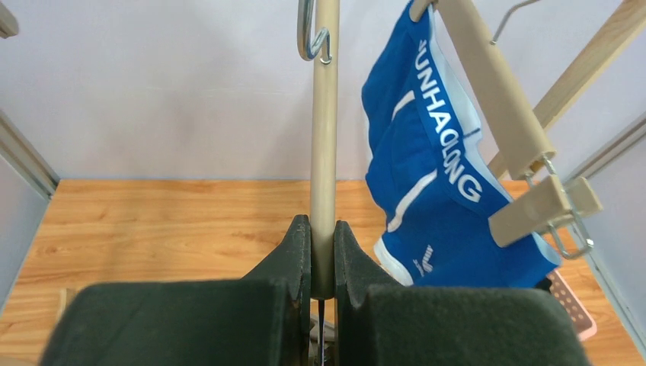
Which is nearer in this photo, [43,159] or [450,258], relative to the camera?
[450,258]

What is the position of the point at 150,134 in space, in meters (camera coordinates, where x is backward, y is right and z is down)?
(-0.581, -0.317, -0.092)

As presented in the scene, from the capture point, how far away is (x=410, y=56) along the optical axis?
338mm

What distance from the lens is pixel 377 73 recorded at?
1.317 feet

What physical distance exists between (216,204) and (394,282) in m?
0.634

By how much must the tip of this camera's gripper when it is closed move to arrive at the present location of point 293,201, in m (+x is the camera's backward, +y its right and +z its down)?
(-0.550, -0.074, 0.014)

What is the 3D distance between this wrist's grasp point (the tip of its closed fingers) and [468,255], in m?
0.134

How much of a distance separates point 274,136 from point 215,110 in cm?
11.7

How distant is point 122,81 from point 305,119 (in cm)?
29.1

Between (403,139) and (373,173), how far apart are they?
0.062 metres

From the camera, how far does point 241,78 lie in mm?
508

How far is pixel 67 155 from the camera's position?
0.601m

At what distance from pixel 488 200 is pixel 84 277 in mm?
629

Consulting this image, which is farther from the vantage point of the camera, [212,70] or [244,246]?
[244,246]

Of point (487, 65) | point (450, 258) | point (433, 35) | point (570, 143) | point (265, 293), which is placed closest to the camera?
point (265, 293)

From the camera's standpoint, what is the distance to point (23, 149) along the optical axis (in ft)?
1.832

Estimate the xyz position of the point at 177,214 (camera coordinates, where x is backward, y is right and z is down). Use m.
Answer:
(-0.640, -0.296, 0.055)

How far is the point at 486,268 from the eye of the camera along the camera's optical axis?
0.213m

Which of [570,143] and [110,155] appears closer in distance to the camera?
[110,155]

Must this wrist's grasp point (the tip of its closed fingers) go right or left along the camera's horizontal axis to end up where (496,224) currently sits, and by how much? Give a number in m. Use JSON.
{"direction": "right", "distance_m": 0.105}

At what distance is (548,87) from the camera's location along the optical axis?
0.589 metres

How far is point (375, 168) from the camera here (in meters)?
0.360

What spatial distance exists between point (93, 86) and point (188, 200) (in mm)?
257

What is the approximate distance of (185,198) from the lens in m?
0.662

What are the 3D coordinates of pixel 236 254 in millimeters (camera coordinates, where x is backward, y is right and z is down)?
(-612, -172, 126)

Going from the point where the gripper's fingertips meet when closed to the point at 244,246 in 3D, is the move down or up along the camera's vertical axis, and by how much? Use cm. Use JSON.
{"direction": "down", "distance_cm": 9.6}

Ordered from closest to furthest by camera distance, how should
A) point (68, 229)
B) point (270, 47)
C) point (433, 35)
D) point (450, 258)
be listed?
point (450, 258) → point (433, 35) → point (270, 47) → point (68, 229)
